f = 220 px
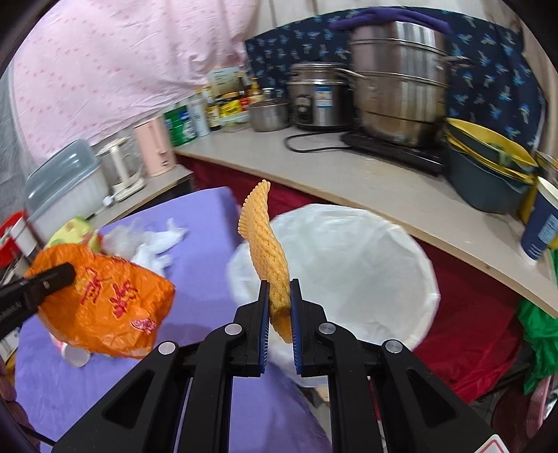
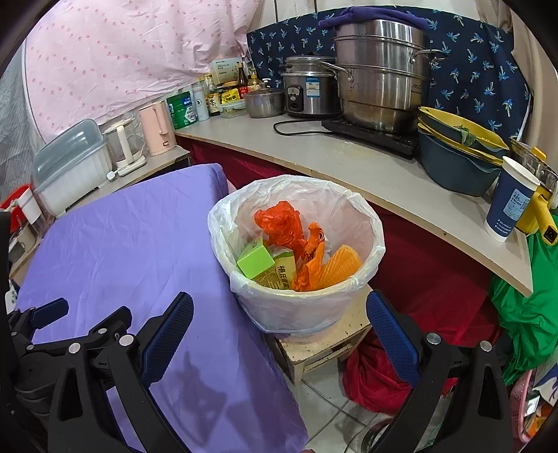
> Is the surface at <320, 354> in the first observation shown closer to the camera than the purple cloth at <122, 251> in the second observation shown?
yep
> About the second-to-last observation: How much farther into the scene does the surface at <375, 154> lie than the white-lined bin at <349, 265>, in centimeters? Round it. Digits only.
11
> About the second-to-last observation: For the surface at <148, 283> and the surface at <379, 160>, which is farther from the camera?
surface at <379, 160>
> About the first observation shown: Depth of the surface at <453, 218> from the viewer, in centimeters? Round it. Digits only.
29
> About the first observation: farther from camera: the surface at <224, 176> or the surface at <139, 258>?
surface at <224, 176>
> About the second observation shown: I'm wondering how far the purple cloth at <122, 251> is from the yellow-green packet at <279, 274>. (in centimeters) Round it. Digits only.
31
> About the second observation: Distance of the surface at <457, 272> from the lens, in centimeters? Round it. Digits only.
35
